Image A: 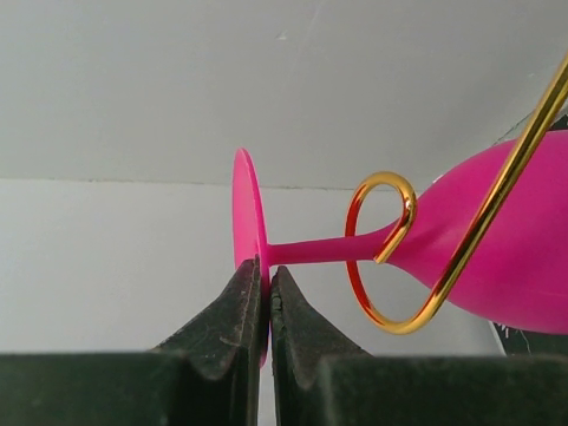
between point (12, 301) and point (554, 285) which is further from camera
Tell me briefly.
Point (12, 301) sits farther back.
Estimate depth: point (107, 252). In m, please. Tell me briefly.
I'd say 0.385 m.
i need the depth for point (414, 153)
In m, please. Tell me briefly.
Roughly 0.481 m.
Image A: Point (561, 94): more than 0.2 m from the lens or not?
No.
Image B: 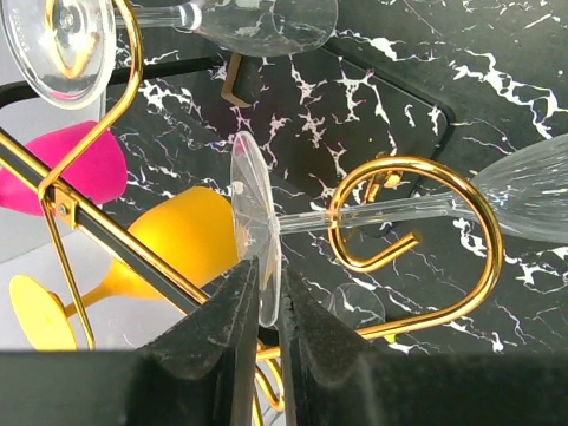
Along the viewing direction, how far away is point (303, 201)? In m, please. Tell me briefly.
Depth: 0.505 m.
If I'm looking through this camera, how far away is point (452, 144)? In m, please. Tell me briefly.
Somewhere near 0.404 m.
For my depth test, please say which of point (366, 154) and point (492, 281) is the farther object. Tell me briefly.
My answer is point (366, 154).
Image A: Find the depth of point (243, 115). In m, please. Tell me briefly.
Close to 0.385 m.
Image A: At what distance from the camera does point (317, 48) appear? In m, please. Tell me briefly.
0.337 m from the camera.
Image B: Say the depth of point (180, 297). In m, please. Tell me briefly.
About 0.224 m from the camera.
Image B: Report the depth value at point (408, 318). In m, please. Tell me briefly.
It's about 0.158 m away.
